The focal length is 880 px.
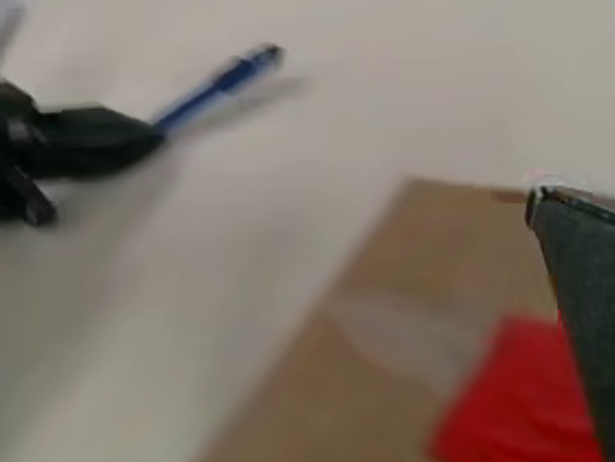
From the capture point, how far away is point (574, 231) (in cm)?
10.0

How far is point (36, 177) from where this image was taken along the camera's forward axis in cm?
39.4

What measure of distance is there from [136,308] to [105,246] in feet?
0.16

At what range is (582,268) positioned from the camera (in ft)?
0.32

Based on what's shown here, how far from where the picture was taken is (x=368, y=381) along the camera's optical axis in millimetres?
210

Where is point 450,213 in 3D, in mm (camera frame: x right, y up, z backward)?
(40, 5, -257)

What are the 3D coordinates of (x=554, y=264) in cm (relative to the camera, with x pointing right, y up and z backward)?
(2.8, -0.4, -10.5)

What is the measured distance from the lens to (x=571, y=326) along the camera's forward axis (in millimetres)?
101

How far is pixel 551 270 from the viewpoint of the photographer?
10.6 cm

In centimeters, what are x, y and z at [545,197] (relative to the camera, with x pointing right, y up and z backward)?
(2.8, 0.4, -10.7)

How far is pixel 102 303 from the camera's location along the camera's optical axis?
1.099ft

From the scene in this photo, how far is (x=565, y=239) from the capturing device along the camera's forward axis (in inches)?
4.00

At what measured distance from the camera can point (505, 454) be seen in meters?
0.18
